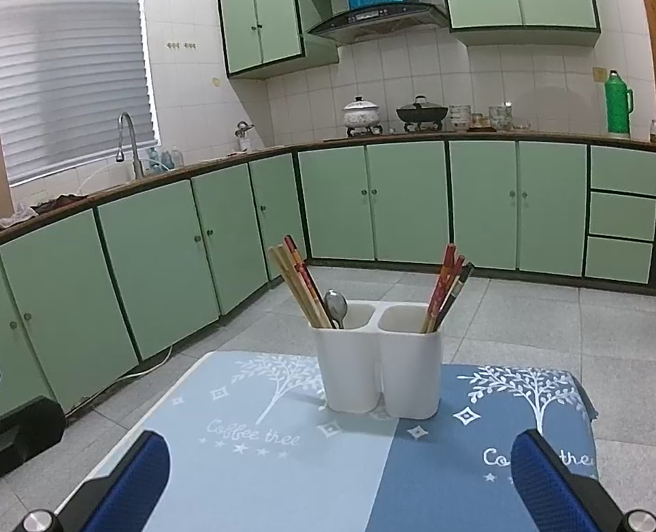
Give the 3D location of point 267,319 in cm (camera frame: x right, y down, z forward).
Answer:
(-29.5, 26.0, 201.9)

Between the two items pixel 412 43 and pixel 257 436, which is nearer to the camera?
pixel 257 436

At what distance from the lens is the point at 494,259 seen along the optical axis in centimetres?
212.5

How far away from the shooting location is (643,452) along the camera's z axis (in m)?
0.844

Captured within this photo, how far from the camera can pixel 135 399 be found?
147.5 cm

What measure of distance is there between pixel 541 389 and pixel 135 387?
1.567 m

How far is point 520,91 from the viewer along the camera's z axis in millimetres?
2201

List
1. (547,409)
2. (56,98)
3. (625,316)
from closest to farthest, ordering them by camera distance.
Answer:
(547,409)
(625,316)
(56,98)

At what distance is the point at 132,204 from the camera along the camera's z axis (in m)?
1.562

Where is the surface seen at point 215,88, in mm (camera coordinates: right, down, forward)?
(-764, -1230, 2606)

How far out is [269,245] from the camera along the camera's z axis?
2.340 metres

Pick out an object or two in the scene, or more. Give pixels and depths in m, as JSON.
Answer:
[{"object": "chopsticks", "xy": [300, 287], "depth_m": 0.461}, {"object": "spoon", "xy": [335, 306], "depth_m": 0.514}]

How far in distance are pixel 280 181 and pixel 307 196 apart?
0.233 meters

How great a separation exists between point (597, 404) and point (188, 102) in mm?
2671

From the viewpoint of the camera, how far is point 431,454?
1.343 feet

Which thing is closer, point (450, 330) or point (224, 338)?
point (450, 330)

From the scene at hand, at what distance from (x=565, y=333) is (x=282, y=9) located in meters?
2.437

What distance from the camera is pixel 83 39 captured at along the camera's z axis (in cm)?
173.4
